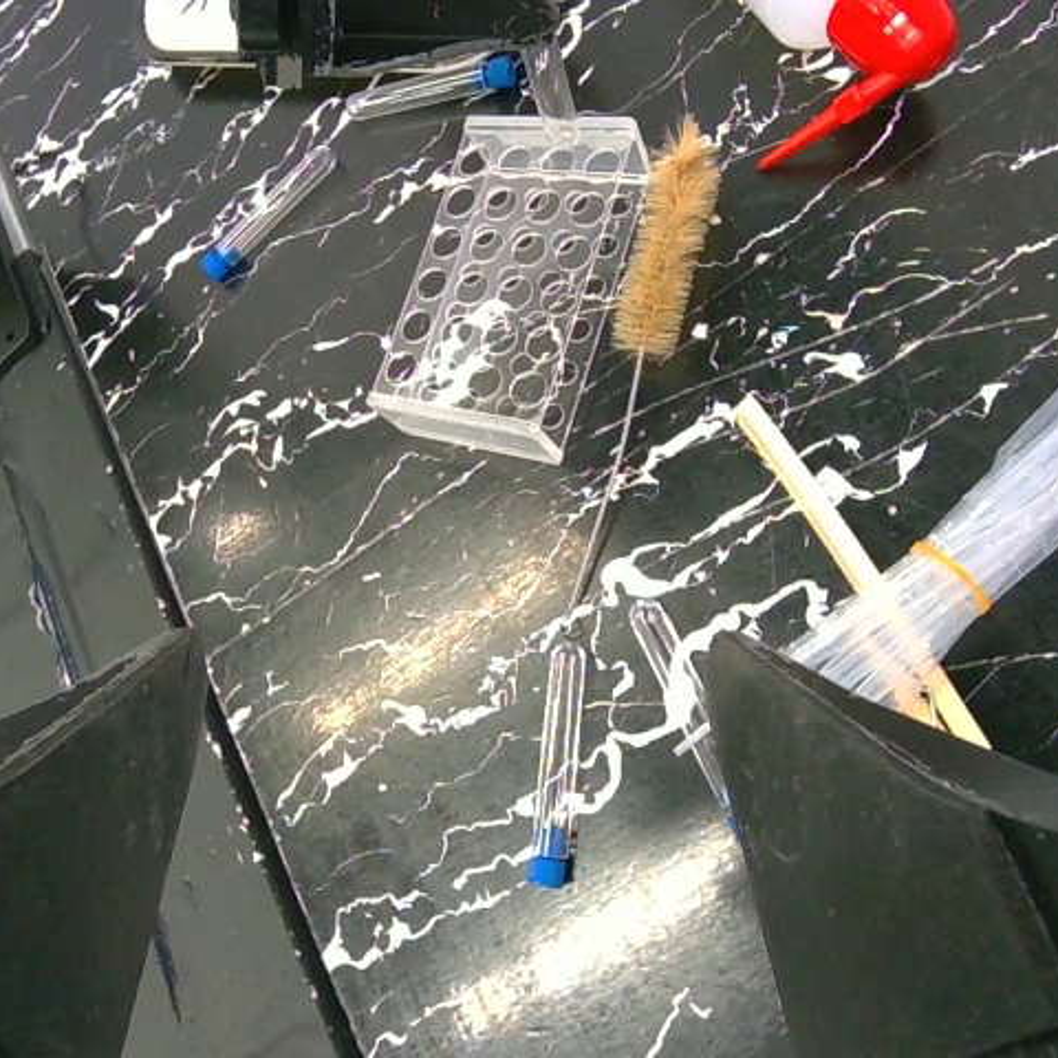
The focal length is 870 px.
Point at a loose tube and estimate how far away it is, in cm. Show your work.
Pixel: (556, 761)
Edges: (549, 888), (573, 635)
Apparent size = sqrt((573 - 549)**2 + (888 - 635)**2) = 254 px
Actual size ~ 8.9 cm
Distance = focal length * actual size / apparent size = 870 * 8.9 / 254 = 30.5 cm
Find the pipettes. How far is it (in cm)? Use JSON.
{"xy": [992, 530], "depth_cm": 25.0}
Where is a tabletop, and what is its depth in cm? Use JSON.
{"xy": [408, 549], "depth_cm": 36.2}
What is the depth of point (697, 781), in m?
0.295
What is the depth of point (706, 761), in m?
0.296
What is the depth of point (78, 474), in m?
0.448
